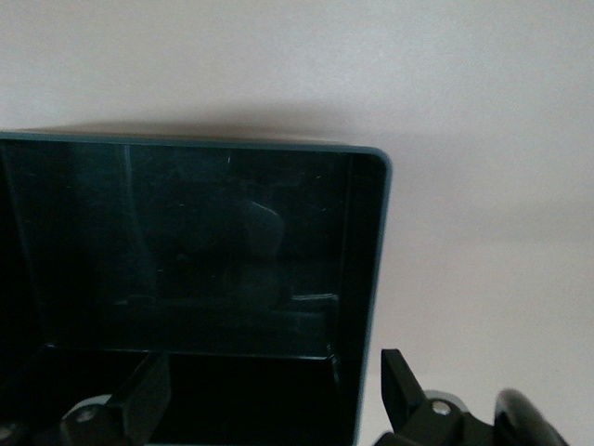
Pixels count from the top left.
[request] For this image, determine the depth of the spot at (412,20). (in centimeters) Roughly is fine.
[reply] Roughly 27 cm
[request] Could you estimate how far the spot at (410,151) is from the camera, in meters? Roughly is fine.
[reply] Roughly 0.30 m
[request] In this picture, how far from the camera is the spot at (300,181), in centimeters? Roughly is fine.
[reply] Roughly 31 cm
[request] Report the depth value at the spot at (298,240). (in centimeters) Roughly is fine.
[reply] Roughly 33 cm
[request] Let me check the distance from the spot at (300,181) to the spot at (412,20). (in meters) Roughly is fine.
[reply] Roughly 0.15 m
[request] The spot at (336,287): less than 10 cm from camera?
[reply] Nope
